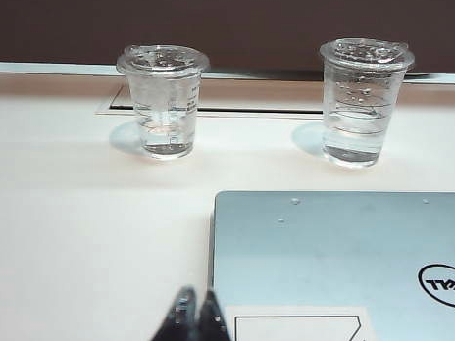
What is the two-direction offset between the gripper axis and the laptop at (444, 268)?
right: 15.4 cm, down: 16.7 cm
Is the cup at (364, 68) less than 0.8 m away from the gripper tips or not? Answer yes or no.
yes
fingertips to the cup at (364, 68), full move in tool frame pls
right: 12.4 cm, down: 8.0 cm, forward: 34.4 cm
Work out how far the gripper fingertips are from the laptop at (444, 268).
28.4 cm
